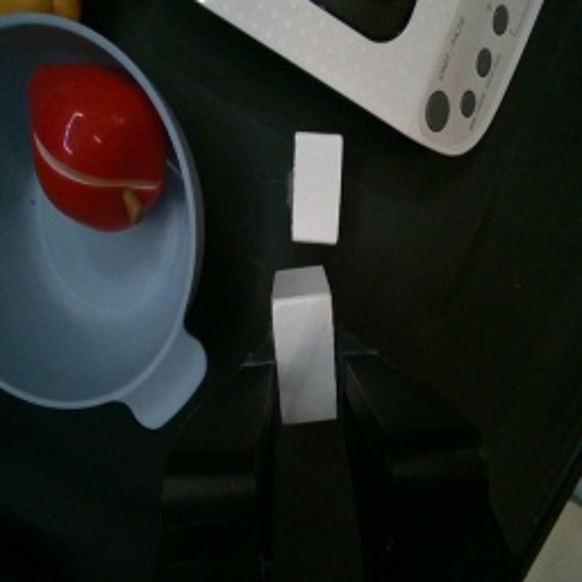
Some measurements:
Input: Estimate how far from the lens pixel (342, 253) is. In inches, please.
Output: Roughly 8.0 inches
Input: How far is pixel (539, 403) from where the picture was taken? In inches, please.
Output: Roughly 8.4 inches
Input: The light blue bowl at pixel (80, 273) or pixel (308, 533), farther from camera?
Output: Pixel (308, 533)
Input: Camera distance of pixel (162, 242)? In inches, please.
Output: Roughly 7.7 inches
